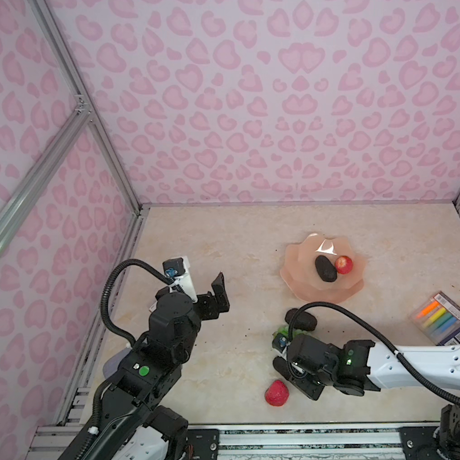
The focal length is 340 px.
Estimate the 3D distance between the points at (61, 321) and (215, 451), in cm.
50.6
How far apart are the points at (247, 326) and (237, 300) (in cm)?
9.3
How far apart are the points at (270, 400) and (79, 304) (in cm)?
60.7
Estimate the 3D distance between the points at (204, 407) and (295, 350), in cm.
33.7
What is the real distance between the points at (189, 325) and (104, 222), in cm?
70.1
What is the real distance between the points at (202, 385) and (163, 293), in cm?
30.8
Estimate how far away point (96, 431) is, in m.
0.454
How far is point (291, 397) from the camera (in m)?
0.820
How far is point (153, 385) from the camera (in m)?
0.506
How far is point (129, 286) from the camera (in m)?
1.021
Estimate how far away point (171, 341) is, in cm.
54.1
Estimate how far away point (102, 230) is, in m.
1.072
